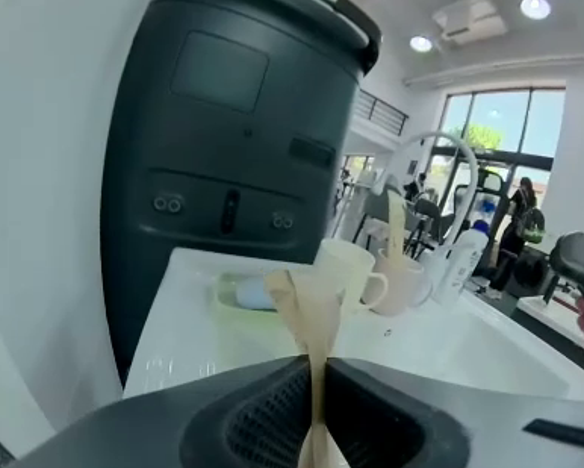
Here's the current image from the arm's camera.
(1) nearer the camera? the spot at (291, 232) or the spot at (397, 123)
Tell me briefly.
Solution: Closer: the spot at (291, 232)
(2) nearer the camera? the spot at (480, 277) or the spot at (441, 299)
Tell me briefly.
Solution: Closer: the spot at (441, 299)
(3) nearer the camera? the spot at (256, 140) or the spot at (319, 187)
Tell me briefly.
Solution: Closer: the spot at (256, 140)
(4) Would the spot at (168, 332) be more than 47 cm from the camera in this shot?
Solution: No
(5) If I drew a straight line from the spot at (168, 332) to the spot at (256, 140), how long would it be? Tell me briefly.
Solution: About 35.0 cm apart.
